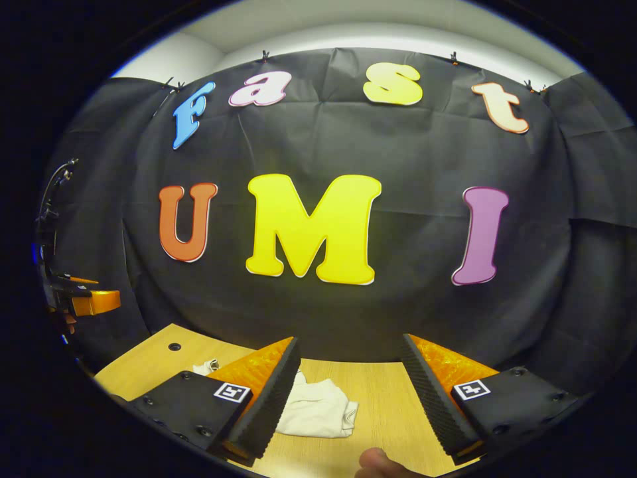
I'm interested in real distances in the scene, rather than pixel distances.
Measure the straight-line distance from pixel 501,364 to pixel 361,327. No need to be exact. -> 0.63 metres
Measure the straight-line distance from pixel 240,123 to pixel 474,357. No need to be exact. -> 1.21 metres
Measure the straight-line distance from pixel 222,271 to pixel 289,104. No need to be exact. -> 0.62 metres
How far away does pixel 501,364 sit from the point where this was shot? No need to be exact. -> 0.44 metres
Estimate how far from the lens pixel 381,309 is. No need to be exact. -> 0.54 metres
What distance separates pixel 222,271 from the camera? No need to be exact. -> 0.60 metres
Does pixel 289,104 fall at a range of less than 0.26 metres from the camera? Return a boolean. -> false
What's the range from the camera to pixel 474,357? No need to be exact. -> 0.49 metres
